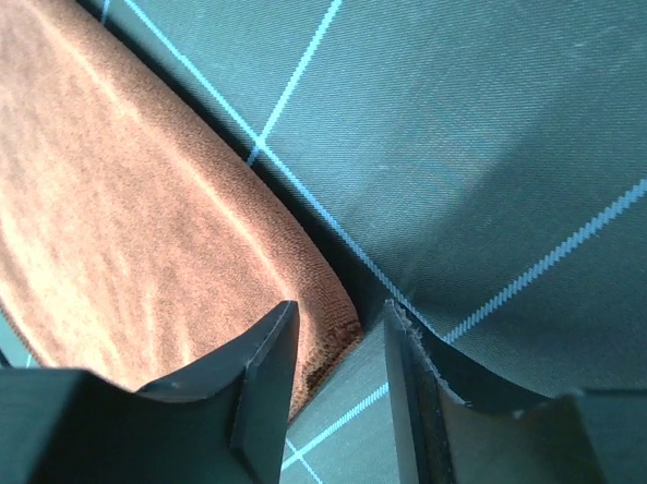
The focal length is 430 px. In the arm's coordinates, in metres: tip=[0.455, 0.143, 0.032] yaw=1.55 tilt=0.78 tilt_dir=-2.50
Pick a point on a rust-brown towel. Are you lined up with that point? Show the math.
Rust-brown towel: pixel (145, 245)
Going straight down, the gripper lands at: (352, 304)
Gap right in the picture ≈ -0.126 m
Gap up in the picture ≈ 0.003 m
Picture right, in the arm's axes = (cos(yaw), sin(yaw)) = (cos(1.55), sin(1.55)) = (0.021, 1.000)
Picture up, in the arm's axes = (-sin(yaw), cos(yaw)) = (-1.000, 0.021)
Move = gap right * picture right + gap up * picture up = -0.126 * (0.021, 1.000) + 0.003 * (-1.000, 0.021) = (-0.006, -0.126) m
Goal = tip + move = (0.455, 0.143) + (-0.006, -0.126) = (0.449, 0.017) m
Length of the move = sqrt((-0.006)^2 + (-0.126)^2) = 0.126 m
Lined up (within 0.02 m)? 0.126 >= 0.02, so no
